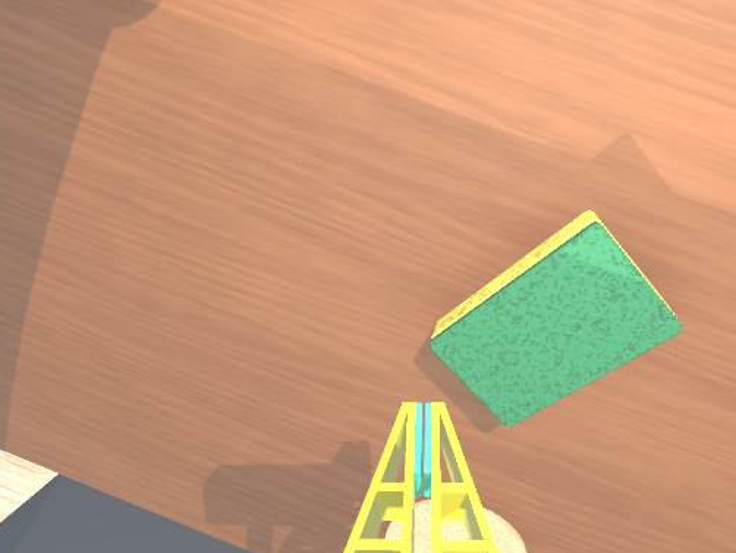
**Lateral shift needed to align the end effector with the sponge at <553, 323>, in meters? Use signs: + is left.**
-0.060

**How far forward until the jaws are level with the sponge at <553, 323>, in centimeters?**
6.8

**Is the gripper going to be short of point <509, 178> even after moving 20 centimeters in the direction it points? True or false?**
False

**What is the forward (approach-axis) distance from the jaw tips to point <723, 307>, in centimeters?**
8.0

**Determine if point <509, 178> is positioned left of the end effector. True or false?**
False

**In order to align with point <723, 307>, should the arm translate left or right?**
right

